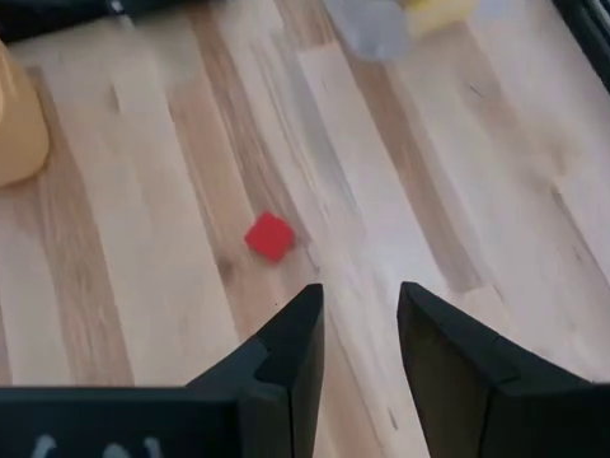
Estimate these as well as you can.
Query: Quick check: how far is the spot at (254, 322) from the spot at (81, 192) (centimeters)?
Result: Roughly 19.7 centimeters.
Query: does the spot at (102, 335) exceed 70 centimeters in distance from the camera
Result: No.
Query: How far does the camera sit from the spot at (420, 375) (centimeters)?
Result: Roughly 8.6 centimeters.
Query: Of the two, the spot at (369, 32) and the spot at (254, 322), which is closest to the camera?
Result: The spot at (254, 322).
